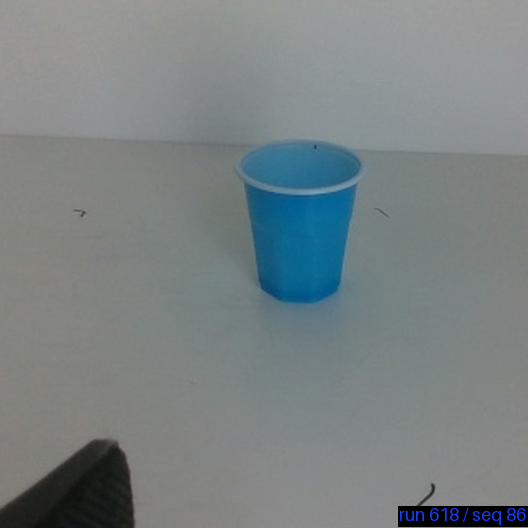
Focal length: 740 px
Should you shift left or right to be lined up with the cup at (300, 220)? Left, judging by the image.
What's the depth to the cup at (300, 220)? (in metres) It's 0.391 m away.
